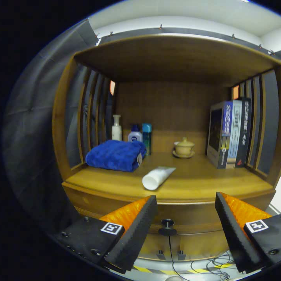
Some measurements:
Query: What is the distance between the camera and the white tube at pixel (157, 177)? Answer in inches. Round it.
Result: roughly 11 inches
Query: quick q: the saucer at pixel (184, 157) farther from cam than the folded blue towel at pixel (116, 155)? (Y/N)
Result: Y
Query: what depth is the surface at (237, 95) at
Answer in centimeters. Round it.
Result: roughly 43 centimeters
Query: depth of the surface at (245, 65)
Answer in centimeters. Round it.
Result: roughly 22 centimeters
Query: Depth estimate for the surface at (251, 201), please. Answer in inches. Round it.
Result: roughly 7 inches
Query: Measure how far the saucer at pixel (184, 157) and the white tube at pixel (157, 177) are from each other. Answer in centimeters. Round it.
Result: roughly 26 centimeters
